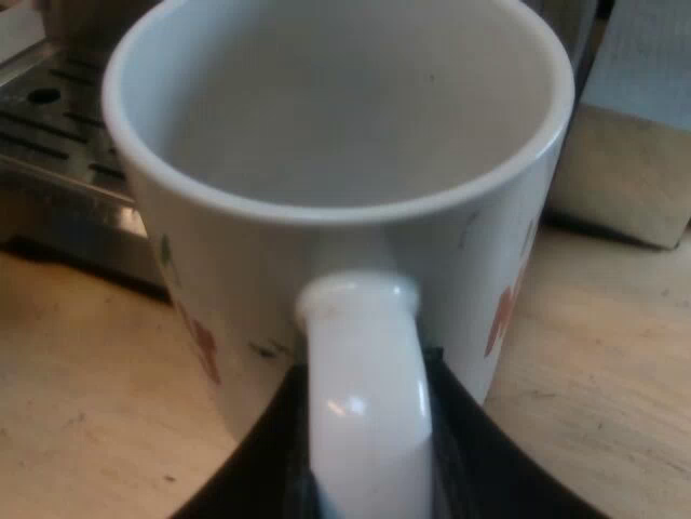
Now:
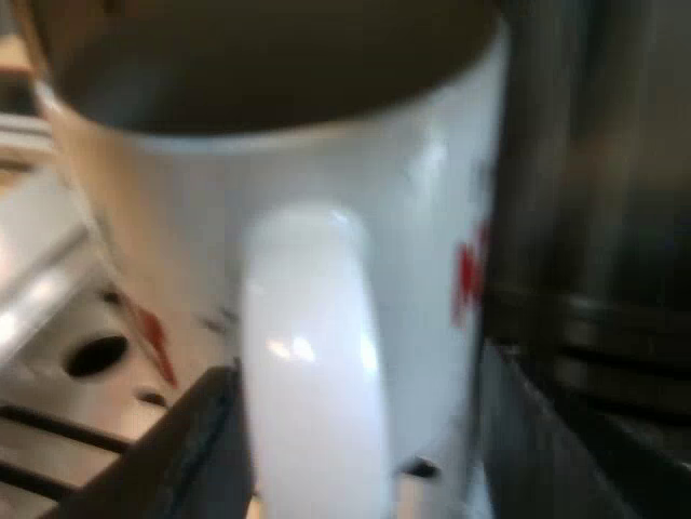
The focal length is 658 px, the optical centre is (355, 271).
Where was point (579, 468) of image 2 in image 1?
on the gripper
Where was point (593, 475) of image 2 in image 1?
on the gripper
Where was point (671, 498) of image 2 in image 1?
on the gripper
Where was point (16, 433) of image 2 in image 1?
out of view
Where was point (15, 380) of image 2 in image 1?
out of view
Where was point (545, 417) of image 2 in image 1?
on the gripper
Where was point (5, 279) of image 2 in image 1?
out of view
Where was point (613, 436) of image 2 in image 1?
on the gripper
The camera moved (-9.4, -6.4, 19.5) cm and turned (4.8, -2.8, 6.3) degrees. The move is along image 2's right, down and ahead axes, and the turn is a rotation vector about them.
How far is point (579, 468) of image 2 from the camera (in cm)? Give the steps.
Same point in image 1: it moves with the camera, so can't triangulate
Depth ≈ 8.2 cm
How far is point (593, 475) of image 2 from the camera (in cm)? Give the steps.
Same point in image 1: it moves with the camera, so can't triangulate
Depth ≈ 7.9 cm
